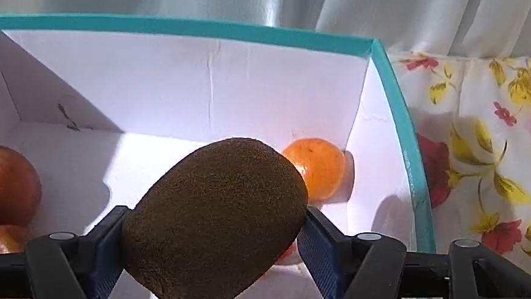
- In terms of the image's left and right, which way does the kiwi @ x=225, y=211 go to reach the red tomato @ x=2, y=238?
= left
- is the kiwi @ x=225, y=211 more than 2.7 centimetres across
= yes
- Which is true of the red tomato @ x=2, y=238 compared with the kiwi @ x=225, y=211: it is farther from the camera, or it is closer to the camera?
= farther
